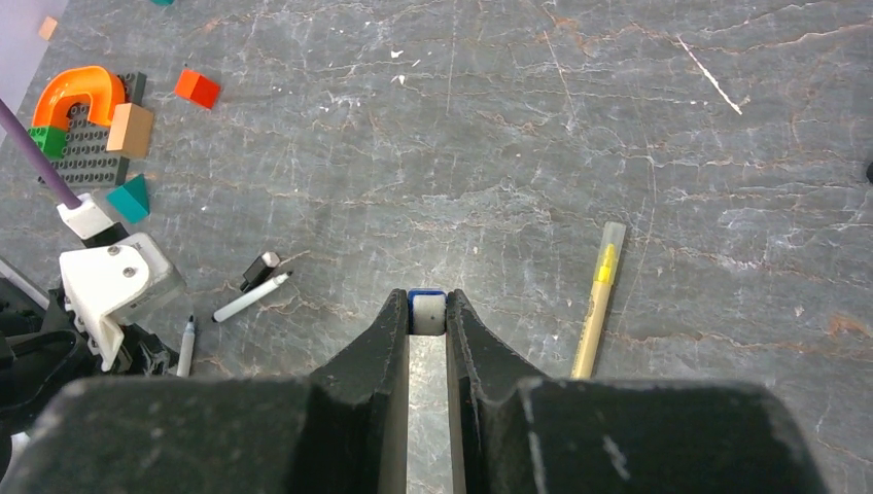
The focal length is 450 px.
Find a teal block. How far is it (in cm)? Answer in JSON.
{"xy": [129, 198], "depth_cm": 43.1}
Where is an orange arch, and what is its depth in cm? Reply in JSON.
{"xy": [85, 84], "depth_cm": 47.2}
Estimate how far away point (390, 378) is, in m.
0.078
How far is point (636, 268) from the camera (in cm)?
27.7
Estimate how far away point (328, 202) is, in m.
0.367
